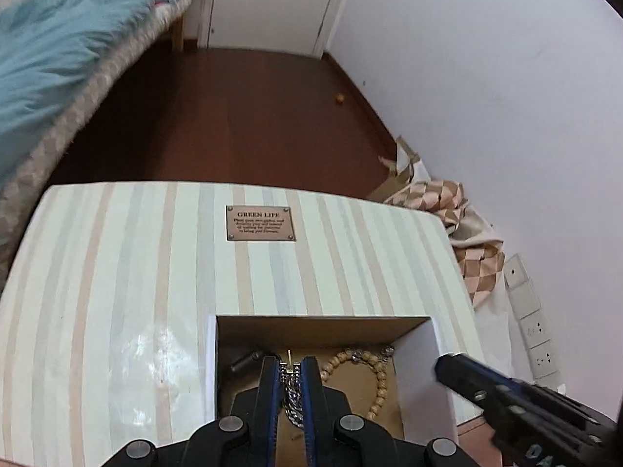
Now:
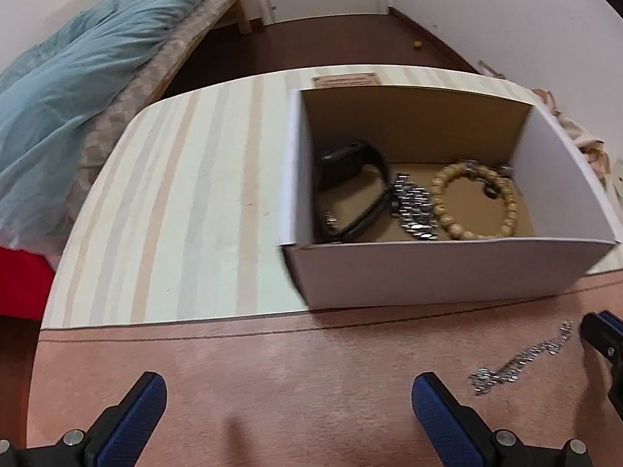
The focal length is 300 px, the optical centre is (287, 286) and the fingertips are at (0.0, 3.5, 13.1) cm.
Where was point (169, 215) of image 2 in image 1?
[87, 366]
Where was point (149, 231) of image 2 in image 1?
[72, 377]
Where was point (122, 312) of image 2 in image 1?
[63, 460]
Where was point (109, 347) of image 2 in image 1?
out of view
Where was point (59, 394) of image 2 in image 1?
out of view
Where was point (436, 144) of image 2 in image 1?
[331, 334]
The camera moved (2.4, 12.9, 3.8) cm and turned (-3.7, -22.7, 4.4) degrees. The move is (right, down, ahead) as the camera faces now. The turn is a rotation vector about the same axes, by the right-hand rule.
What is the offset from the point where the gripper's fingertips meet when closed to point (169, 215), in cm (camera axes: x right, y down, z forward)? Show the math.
Match in image 1: (87, 366)
Lens distortion: too large to triangulate
Depth ≈ 22.9 cm
Right of the camera ≈ -9.7 cm
Down from the camera ≈ -5.9 cm
Offset = (right, down, depth) - fingertips = (-9.7, -5.9, 22.9) - (0.0, 3.5, 13.1) = (-9.7, -9.4, 9.8) cm
Between the fingers? no
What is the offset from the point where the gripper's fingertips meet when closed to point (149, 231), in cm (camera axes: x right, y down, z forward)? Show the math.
Match in image 1: (72, 377)
Lens distortion: too large to triangulate
Depth ≈ 22.6 cm
Right of the camera ≈ -11.4 cm
Down from the camera ≈ -4.6 cm
Offset = (right, down, depth) - fingertips = (-11.4, -4.6, 22.6) - (0.0, 3.5, 13.1) = (-11.4, -8.1, 9.5) cm
Between the fingers? no
